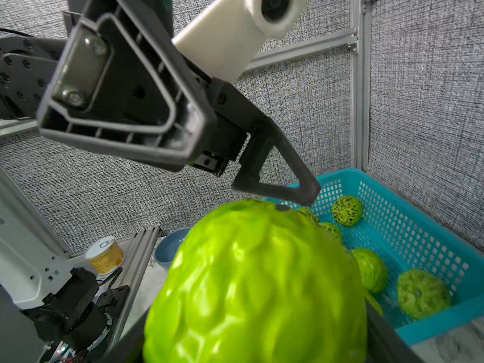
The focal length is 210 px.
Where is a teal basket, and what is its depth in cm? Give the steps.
Pixel: (412, 243)
Edges: (361, 171), (464, 324)
Size in the image = sqrt((464 - 361)^2 + (324 - 171)^2) = 184 px
True size ≈ 32.8 cm
Distance from the camera = focal length * true size / size in the image = 210 * 32.8 / 184 = 37.4 cm
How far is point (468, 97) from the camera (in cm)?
36.6
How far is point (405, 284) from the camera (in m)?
0.32
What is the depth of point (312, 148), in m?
0.73
